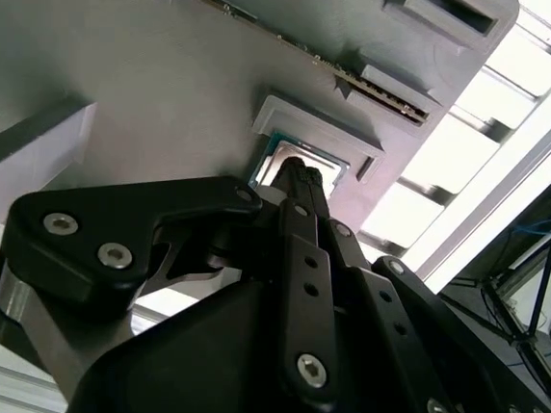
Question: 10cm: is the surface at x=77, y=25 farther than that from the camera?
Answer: yes

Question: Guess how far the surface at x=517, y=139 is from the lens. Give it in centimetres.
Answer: about 18.1cm

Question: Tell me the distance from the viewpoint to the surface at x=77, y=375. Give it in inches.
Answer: about 2.5in

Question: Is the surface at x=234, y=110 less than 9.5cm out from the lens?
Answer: no

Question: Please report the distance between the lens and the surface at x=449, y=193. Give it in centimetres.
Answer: about 19.8cm

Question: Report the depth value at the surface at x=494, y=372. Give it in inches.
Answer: about 3.5in

